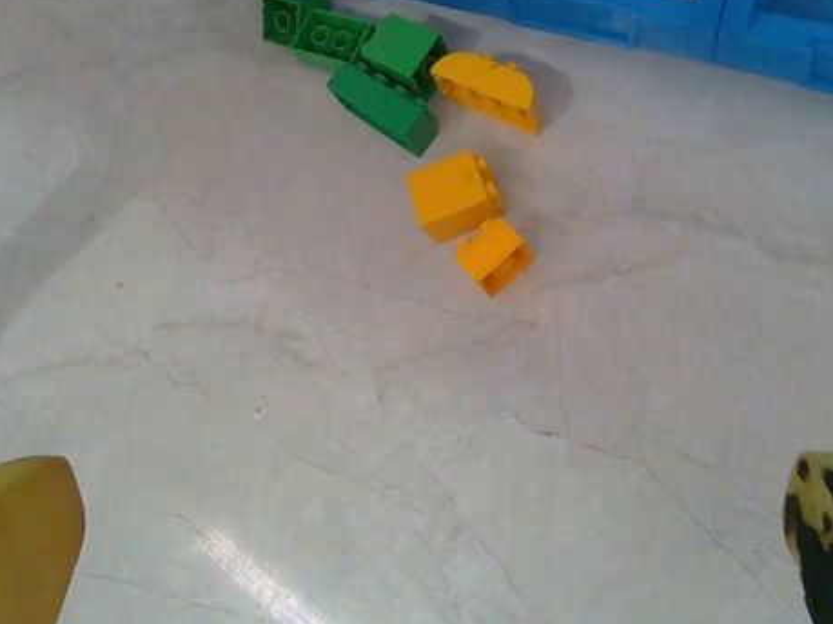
1. With scissors working up from the picture's bottom, which of the curved yellow brick at pixel column 483, row 84 or the yellow square brick at pixel column 454, row 189 do they reach first?
the yellow square brick
2. Turn this picture through a half turn: is the bright blue plastic tray at pixel column 764, row 17 then on the right or left of it?
left
